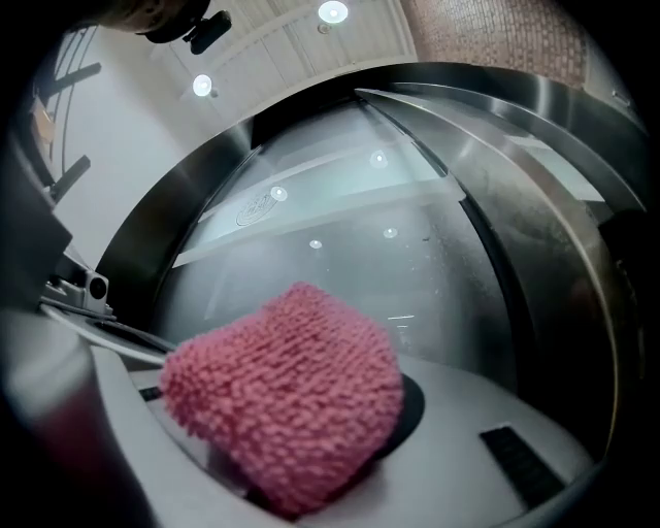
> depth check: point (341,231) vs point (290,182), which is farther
Point (290,182) is further.
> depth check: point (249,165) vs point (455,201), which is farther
Point (249,165) is further.
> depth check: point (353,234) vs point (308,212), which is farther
Point (308,212) is further.
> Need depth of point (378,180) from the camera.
Maybe 8.3 inches.
